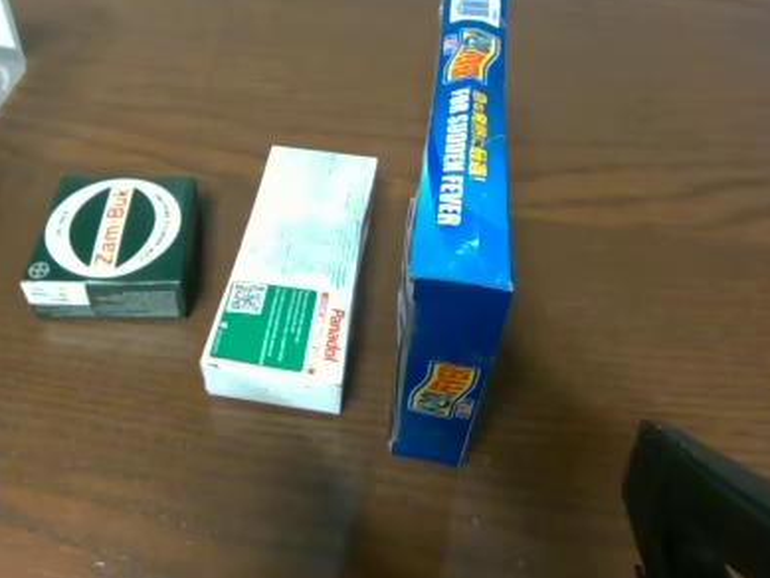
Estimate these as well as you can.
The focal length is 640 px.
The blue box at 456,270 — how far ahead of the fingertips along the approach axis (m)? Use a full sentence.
The approach-axis offset between the TCP and the blue box at 456,270 is 0.063 meters.
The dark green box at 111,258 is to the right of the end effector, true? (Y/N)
N.
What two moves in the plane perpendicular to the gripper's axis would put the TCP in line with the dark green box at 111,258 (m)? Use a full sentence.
The in-plane displacement from the gripper axis to the dark green box at 111,258 amounts to 0.079 meters to the left and 0.044 meters down.
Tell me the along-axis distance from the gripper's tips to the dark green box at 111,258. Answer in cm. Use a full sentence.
The approach depth from the fingertips to the dark green box at 111,258 is about 15.7 centimeters.
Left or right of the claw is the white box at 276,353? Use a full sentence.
The lateral correction needed for the white box at 276,353 is to the left.
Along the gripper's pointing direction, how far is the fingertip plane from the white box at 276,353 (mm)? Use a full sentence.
The fingertips would draw level with the white box at 276,353 after a forward move of 120 millimeters.
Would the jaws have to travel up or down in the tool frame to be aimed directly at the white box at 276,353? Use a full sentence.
To aim directly at the white box at 276,353, the end effector must shift, in its own frame, down.
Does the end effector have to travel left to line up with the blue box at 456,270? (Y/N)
N.
